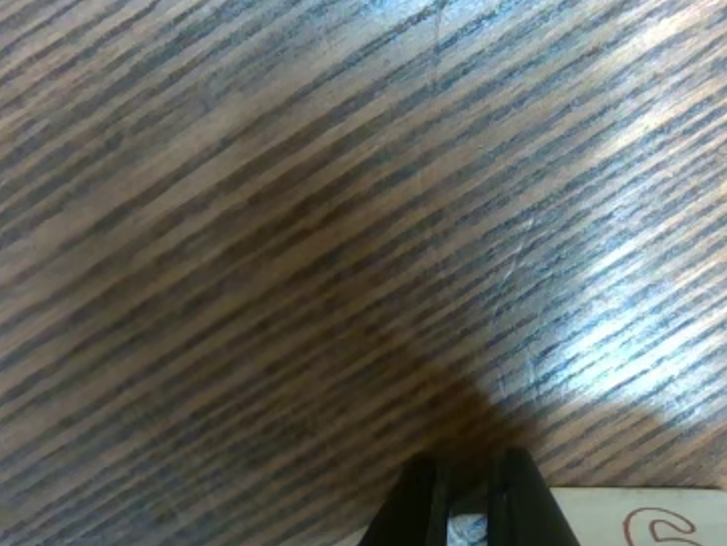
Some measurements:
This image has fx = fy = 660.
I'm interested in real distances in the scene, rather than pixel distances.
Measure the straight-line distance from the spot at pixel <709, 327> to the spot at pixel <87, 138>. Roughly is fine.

The distance separating the spot at pixel <709, 327> and the spot at pixel <87, 138> is roughly 3 inches.

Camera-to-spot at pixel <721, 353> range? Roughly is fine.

The z-distance from the camera to the spot at pixel <721, 353> is 4 inches.

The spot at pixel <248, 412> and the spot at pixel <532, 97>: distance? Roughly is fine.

The spot at pixel <248, 412> and the spot at pixel <532, 97> are 2 inches apart.

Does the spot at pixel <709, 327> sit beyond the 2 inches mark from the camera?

yes

